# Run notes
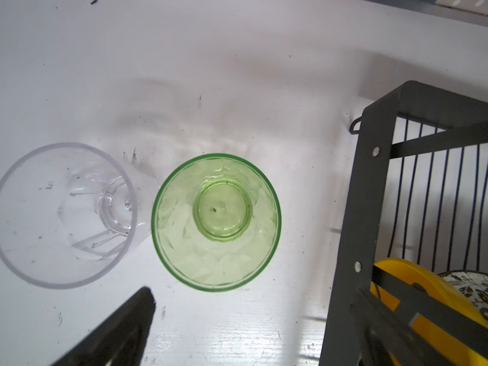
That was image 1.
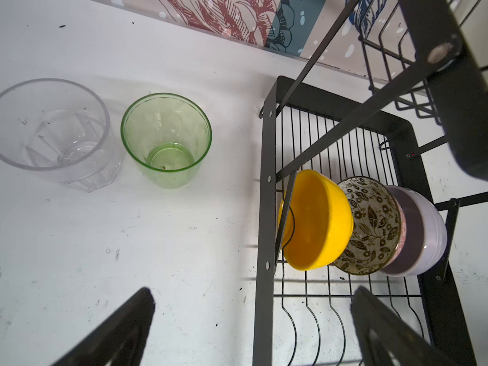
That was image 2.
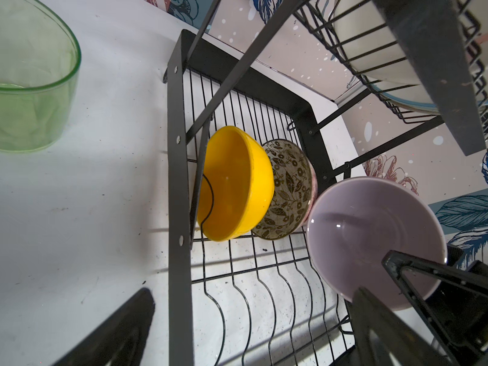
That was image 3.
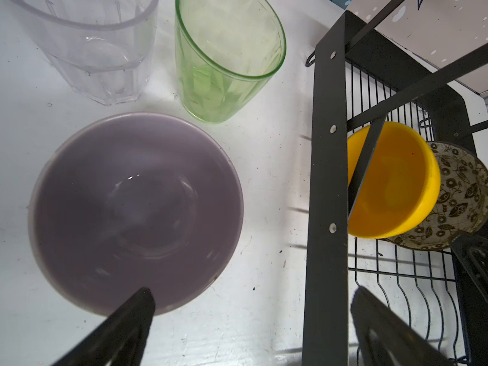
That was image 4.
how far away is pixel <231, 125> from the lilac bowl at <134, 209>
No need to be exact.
distance from the lilac bowl at <134, 209> to pixel <231, 125> is roughly 126 millimeters
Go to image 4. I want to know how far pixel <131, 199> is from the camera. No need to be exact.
The estimated depth of pixel <131, 199> from the camera is 169 millimeters.
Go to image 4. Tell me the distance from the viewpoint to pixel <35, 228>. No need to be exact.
The depth at pixel <35, 228> is 104 millimeters.
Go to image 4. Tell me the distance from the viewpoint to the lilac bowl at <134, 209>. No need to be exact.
The lilac bowl at <134, 209> lies at roughly 169 millimeters from the camera.
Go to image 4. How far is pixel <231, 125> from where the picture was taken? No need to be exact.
The depth at pixel <231, 125> is 231 millimeters.
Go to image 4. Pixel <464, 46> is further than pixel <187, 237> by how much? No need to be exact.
The additional distance from the camera to pixel <464, 46>, beyond pixel <187, 237>, is 297 millimeters.
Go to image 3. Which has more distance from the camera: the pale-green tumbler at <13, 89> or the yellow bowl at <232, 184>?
Measured from the camera, the farther of the yellow bowl at <232, 184> and the pale-green tumbler at <13, 89> is the yellow bowl.
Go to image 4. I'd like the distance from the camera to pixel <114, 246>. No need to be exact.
The estimated depth of pixel <114, 246> from the camera is 154 millimeters.
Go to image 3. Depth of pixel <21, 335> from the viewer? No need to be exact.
From where the picture was taken, pixel <21, 335> is about 150 millimeters away.
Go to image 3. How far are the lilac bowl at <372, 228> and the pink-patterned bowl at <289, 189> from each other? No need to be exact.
The estimated distance from the pink-patterned bowl at <289, 189> to the lilac bowl at <372, 228> is 110 millimeters.
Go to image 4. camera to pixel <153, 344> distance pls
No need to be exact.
The range from the camera to pixel <153, 344> is 166 millimeters.
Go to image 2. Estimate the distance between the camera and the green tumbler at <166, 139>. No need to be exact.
Measured from the camera, the green tumbler at <166, 139> is 289 millimeters away.
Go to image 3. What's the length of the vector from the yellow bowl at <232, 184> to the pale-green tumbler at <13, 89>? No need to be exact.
As the crow flies, the yellow bowl at <232, 184> to the pale-green tumbler at <13, 89> is 174 millimeters.
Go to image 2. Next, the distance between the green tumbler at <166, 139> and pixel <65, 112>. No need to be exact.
The distance from the green tumbler at <166, 139> to pixel <65, 112> is 106 millimeters.
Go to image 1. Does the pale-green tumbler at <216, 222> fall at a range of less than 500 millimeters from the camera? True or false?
true
